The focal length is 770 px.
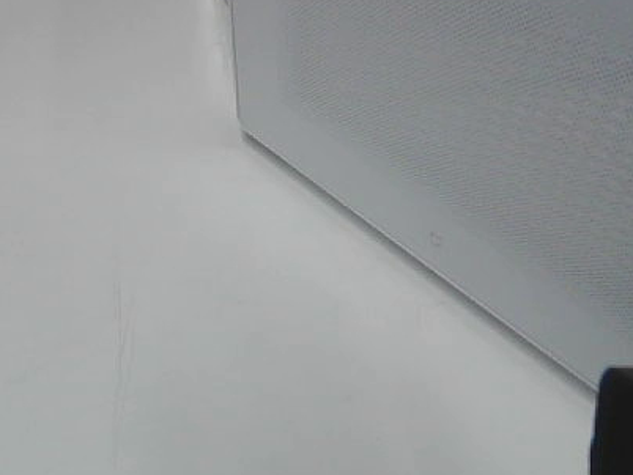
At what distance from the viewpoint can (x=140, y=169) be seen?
51.3cm

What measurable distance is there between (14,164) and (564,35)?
36.7 centimetres

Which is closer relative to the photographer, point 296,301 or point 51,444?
point 51,444

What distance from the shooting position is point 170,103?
0.56 meters

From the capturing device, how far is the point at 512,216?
1.225 feet

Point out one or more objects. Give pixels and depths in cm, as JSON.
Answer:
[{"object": "door", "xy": [525, 140], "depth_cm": 34.3}]

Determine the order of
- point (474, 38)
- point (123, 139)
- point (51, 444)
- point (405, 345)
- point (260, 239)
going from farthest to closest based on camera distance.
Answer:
point (123, 139)
point (260, 239)
point (405, 345)
point (51, 444)
point (474, 38)

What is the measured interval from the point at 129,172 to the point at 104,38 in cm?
16.3

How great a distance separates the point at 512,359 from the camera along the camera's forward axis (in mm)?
411

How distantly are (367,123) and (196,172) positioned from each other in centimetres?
14.0

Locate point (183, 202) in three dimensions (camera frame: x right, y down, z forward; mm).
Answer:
(-85, -23, 492)

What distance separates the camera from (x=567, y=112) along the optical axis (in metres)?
0.32

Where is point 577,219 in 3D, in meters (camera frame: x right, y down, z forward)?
(0.112, -0.008, 0.343)

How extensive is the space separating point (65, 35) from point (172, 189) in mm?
207

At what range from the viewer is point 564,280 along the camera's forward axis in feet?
1.21

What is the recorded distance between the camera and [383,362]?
410 millimetres

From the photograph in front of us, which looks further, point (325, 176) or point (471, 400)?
point (325, 176)

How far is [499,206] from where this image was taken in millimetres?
377
